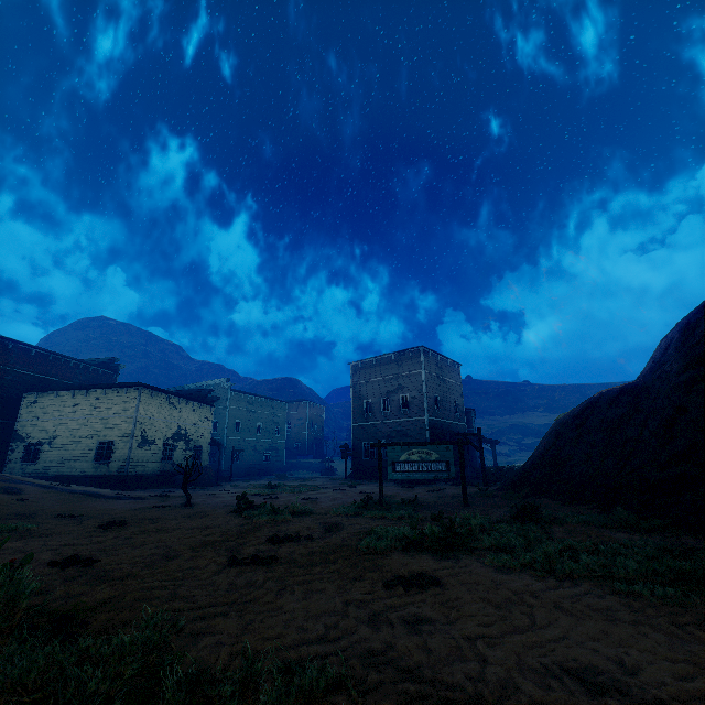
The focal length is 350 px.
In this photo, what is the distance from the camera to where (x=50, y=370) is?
30766 mm

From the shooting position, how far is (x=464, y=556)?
567 cm

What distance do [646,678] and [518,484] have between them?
12616mm

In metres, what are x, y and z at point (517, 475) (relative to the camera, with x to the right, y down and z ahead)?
(6.72, 5.01, 14.38)

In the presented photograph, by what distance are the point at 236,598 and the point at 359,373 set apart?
100ft

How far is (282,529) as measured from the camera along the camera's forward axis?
8461mm

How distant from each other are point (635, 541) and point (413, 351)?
2552 cm

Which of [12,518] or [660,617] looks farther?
[12,518]

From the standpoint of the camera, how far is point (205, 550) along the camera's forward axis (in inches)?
253

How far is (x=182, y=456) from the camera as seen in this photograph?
1176 inches

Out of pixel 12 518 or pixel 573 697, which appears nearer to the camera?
pixel 573 697

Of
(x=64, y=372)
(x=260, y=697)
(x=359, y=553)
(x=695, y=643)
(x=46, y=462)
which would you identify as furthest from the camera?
(x=64, y=372)

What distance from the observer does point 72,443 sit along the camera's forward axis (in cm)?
2530

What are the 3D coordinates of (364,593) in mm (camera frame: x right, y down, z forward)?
(137, 2857, 4184)

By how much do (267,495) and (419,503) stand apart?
8082mm

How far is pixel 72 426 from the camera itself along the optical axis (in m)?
25.7

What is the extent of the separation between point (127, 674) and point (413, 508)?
9.67 meters

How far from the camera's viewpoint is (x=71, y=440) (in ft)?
83.3

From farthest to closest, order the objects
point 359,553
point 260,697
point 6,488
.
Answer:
point 6,488 > point 359,553 > point 260,697

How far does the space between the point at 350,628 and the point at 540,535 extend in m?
4.89

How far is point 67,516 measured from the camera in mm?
10672

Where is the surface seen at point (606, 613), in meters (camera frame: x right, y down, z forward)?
(2.59, 2.66, 3.60)

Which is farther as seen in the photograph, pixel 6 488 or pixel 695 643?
pixel 6 488
